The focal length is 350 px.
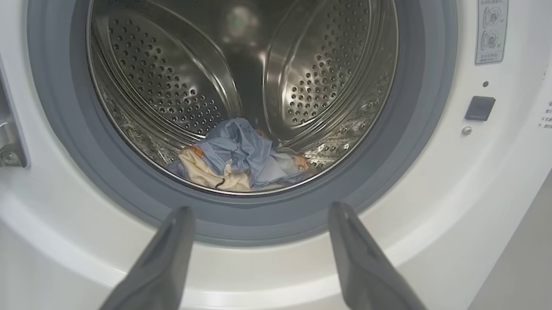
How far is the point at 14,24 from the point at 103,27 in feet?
1.175

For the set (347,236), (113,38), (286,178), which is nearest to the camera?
(347,236)

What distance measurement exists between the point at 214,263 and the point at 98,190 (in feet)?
0.451

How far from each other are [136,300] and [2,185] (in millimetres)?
296

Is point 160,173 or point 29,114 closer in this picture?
point 29,114

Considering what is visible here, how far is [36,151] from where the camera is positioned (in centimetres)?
27.7

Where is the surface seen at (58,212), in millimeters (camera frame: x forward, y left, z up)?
(305, 199, -53)

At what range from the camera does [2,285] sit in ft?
1.033

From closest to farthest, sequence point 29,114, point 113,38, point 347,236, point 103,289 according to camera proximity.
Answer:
1. point 347,236
2. point 29,114
3. point 103,289
4. point 113,38

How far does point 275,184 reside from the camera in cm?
43.5

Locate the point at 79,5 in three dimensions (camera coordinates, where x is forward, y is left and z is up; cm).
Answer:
(23.8, 13.6, 10.4)

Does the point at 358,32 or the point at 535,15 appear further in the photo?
the point at 358,32

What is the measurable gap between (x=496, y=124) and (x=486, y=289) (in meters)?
0.575

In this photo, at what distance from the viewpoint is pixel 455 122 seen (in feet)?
1.026

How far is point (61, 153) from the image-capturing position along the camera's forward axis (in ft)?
0.924

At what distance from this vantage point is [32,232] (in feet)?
0.976

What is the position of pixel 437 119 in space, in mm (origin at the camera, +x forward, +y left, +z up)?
(306, -144, 31)

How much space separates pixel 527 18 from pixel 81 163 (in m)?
0.381

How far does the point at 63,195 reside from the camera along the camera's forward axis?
298mm

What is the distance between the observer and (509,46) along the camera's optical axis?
285mm

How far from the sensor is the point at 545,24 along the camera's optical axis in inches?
10.51

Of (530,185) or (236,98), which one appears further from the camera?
(236,98)

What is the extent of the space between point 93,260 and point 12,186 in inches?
3.93
